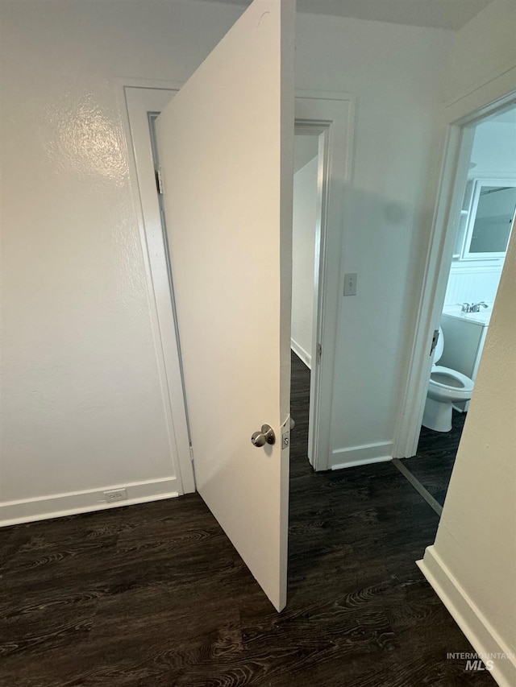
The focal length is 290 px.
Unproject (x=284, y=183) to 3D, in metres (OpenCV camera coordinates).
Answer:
(0.06, -0.37, 0.67)

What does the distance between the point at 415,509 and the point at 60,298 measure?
2.16 metres

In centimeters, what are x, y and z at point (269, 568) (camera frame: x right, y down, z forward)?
(5, 89, 114)

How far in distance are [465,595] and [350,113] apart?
81.5 inches

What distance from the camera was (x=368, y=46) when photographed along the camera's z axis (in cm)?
125

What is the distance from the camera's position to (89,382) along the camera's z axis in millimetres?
1470

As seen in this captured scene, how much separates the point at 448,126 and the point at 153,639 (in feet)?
8.36

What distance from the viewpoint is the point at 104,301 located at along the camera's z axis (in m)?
1.36

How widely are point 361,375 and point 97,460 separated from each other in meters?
1.59

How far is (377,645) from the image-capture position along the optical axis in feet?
3.54

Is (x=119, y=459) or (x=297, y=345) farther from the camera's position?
(x=297, y=345)

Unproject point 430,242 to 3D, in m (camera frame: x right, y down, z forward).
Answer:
(0.91, -0.53, 1.52)

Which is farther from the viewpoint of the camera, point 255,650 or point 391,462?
point 391,462

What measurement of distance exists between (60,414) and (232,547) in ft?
3.64

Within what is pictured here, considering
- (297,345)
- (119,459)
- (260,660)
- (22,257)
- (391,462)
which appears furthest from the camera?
(297,345)

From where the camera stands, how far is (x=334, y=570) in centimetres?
134

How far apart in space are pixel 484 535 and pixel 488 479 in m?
0.21

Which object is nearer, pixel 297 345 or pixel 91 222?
pixel 91 222

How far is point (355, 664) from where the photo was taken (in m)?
1.03

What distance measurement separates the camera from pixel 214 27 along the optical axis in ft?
3.75

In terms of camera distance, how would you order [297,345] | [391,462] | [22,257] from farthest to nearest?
1. [297,345]
2. [391,462]
3. [22,257]

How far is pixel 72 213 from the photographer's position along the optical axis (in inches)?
48.4

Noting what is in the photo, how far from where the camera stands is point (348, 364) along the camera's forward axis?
66.6 inches
